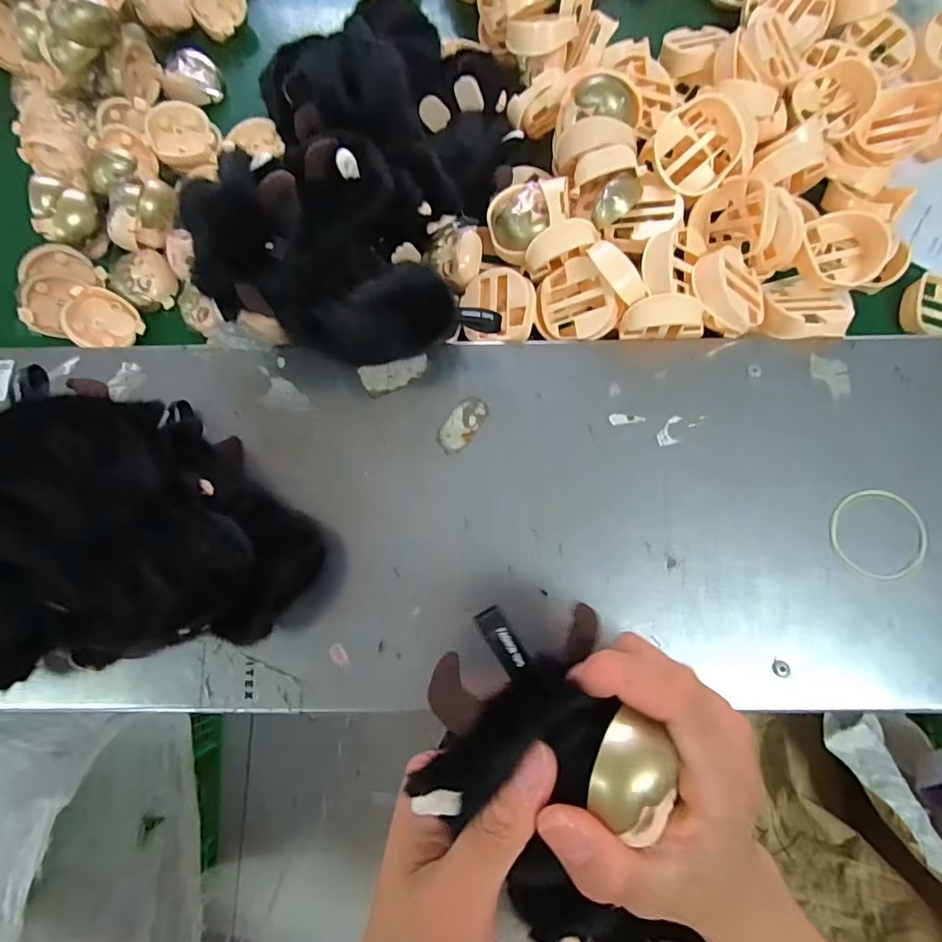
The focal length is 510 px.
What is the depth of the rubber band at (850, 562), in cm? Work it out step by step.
Endpoints: (828, 535), (928, 535)
True size ≈ 6.3 cm
Size in pixels = 928 − 828 = 100 px
Depth = focal length × true size ÷ size in pixels = 510 × 6.3 ÷ 100 = 32.1 cm
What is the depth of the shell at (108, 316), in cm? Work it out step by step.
Endpoints: (59, 325), (146, 326)
True size ≈ 6.6 cm
Size in pixels = √((146 − 59)² + (326 − 325)²) = 87 px
Depth = focal length × true size ÷ size in pixels = 510 × 6.6 ÷ 87 = 38.7 cm
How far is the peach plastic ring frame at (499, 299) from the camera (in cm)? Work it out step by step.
Endpoints: (502, 265), (501, 342)
True size ≈ 5.6 cm
Size in pixels = √((502 − 501)² + (342 − 265)²) = 77 px
Depth = focal length × true size ÷ size in pixels = 510 × 5.6 ÷ 77 = 37.1 cm
